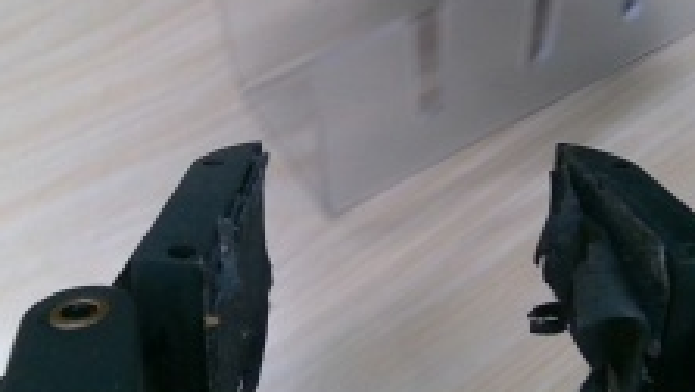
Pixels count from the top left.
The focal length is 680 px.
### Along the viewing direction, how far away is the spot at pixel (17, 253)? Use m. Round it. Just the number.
0.22

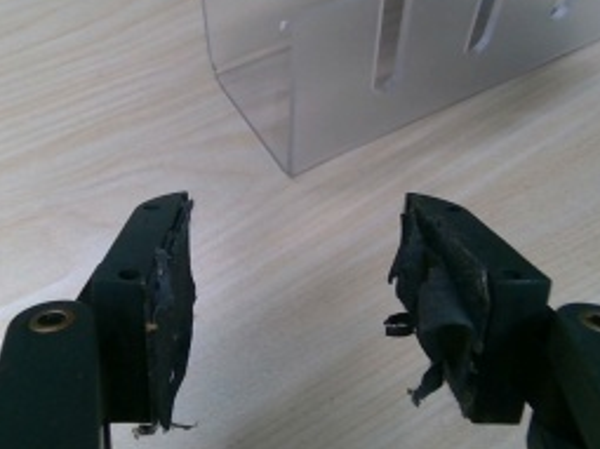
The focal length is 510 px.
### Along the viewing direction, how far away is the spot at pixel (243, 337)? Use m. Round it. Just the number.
0.16

